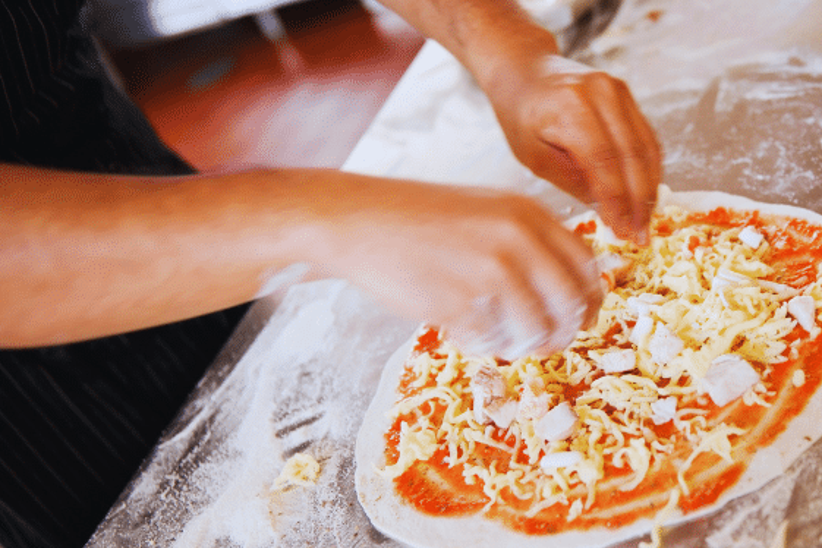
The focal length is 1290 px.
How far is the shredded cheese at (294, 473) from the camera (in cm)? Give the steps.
Opposite edges: (276, 478), (318, 478)
Physical span ≈ 2.7 cm
Span in the image = 318 - 276 = 42 px
Distance from the camera = focal length * physical span / span in the image = 1290 * 2.7 / 42 = 82.9 cm
